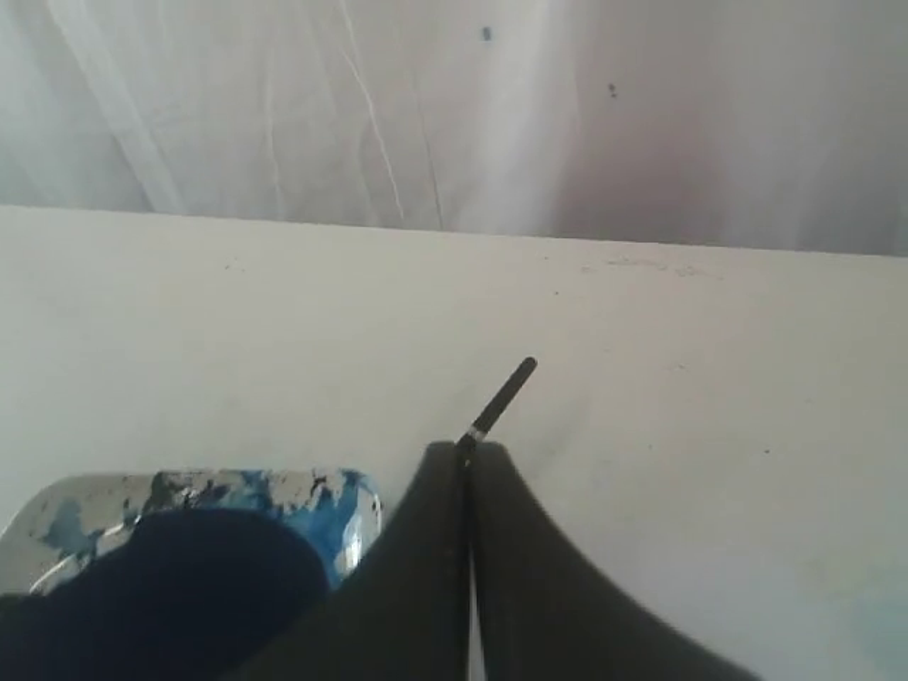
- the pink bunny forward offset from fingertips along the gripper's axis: no pink bunny in this image
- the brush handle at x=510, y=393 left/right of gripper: right
